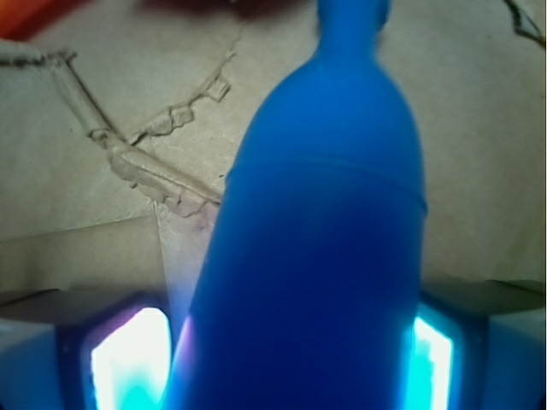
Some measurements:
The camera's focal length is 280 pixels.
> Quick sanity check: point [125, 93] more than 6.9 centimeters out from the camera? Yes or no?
yes
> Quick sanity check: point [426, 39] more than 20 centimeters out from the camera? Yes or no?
no
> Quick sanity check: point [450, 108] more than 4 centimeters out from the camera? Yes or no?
yes
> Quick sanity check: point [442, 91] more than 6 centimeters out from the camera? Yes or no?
yes
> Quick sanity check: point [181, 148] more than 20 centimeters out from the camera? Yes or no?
no
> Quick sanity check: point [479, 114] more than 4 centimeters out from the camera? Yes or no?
yes
